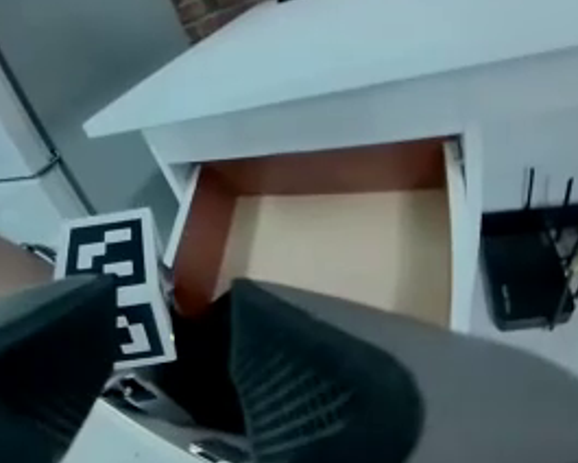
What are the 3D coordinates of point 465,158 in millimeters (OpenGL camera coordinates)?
(150, 52, -278)

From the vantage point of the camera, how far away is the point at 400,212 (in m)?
0.41

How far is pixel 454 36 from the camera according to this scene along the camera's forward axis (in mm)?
190

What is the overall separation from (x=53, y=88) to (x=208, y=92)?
330 millimetres

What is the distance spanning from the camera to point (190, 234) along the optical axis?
1.313ft

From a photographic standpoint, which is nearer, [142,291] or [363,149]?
[142,291]

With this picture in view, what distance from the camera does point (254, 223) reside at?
475mm

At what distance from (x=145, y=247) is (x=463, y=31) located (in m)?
0.26

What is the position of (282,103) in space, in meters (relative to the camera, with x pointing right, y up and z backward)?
(-0.002, 0.103, -0.262)

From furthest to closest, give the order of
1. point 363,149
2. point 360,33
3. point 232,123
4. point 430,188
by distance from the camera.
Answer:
point 430,188 → point 363,149 → point 232,123 → point 360,33

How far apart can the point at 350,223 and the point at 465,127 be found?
0.20 m

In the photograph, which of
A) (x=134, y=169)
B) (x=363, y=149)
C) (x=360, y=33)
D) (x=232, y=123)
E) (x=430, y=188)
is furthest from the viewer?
(x=134, y=169)

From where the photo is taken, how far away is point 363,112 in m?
0.25

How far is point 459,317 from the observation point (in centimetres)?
27.0

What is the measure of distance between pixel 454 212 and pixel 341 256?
0.16 m

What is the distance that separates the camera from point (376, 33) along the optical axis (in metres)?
0.24

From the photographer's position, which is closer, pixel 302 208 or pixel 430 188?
pixel 430 188

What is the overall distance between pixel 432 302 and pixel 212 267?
25.7cm

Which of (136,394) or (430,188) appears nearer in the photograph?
(136,394)

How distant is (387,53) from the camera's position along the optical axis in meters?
0.20

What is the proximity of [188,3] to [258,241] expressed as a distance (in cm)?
67.0

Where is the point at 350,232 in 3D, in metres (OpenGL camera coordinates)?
(0.074, -0.002, -0.429)

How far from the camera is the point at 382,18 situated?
0.866ft
